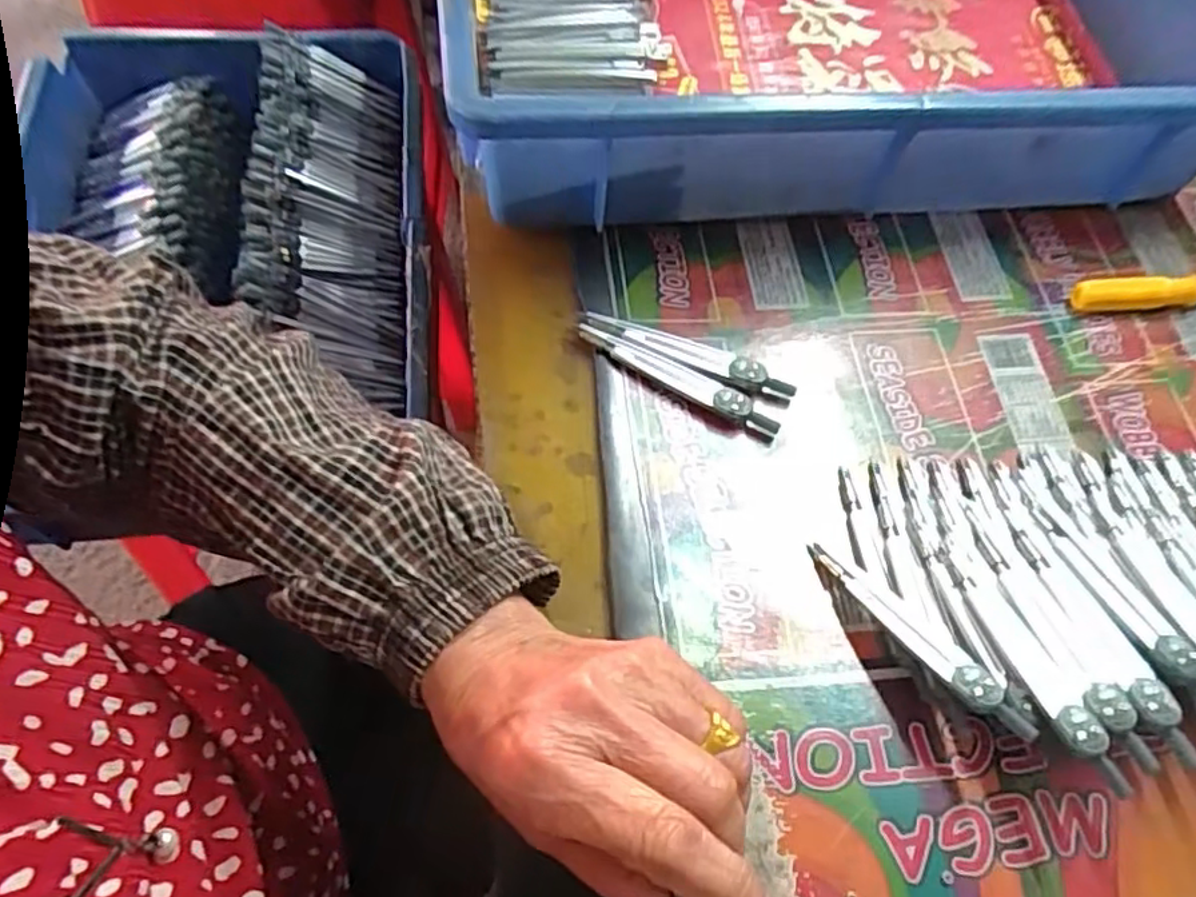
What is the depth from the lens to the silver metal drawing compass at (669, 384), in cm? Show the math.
Edge pixels: (576, 332), (779, 431)
Actual size across the line of sight: about 11.0 cm
Size in the image = sqrt((779 - 576)^2 + (431 - 332)^2) = 226 px
Focal length: about 770 px
Depth = focal length * actual size / size in the image = 770 * 11.0 / 226 = 37.5 cm
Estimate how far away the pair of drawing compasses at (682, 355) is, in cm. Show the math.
Edge pixels: (591, 314), (793, 398)
Actual size across the line of sight: about 10.8 cm
Size in the image = sqrt((793 - 591)^2 + (398 - 314)^2) = 219 px
Depth = focal length * actual size / size in the image = 770 * 10.8 / 219 = 38.0 cm
